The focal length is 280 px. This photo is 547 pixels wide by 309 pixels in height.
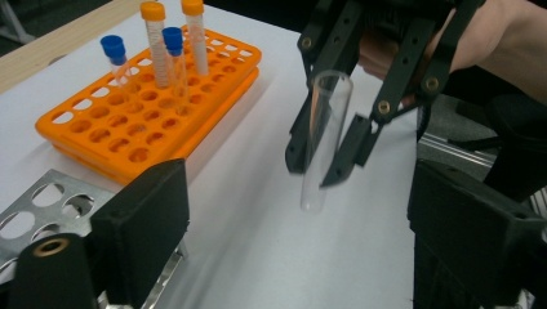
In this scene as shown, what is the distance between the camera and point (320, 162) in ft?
0.447

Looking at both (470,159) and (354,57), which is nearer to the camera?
(354,57)

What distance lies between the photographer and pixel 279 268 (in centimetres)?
25.0

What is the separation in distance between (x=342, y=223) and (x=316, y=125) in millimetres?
187

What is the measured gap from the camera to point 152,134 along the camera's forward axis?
0.873 ft

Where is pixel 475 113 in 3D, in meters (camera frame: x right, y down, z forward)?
(1.073, -0.217, 1.479)

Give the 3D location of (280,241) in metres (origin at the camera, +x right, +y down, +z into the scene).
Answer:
(0.007, 0.082, 0.266)

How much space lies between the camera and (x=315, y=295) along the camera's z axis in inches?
9.44

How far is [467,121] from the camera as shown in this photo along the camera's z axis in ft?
4.859

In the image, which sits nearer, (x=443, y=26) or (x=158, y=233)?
(x=158, y=233)

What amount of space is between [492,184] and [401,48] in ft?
1.498

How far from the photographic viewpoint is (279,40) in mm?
489

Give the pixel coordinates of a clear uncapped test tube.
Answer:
(323, 137)

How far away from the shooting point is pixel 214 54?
1.181 ft

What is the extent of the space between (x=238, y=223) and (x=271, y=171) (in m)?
0.072

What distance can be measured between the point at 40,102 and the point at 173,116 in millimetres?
188

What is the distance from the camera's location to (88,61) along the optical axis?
39.3cm

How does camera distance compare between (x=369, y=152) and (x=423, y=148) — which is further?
(x=423, y=148)
